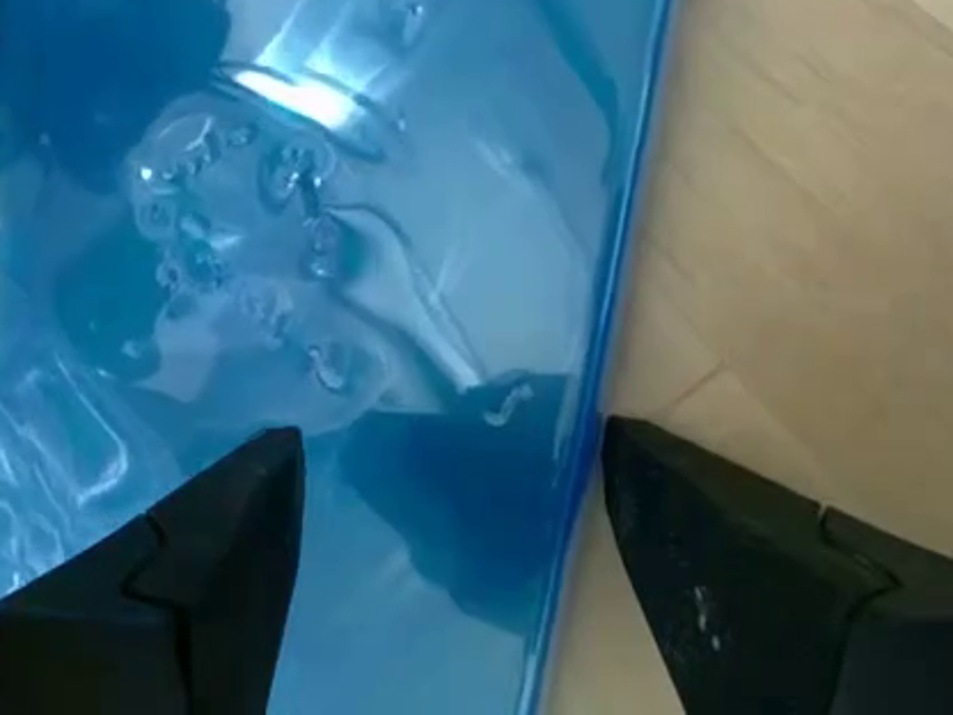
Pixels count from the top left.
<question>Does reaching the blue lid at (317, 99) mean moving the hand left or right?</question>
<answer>The answer is left.</answer>
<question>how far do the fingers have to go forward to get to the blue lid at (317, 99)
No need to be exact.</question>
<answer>About 0.03 meters, forward only.</answer>
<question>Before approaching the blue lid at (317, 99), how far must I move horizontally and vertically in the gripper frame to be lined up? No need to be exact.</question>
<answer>It's 0.02 meters left and 0.05 meters up.</answer>
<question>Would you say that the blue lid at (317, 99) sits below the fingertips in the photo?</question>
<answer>No.</answer>
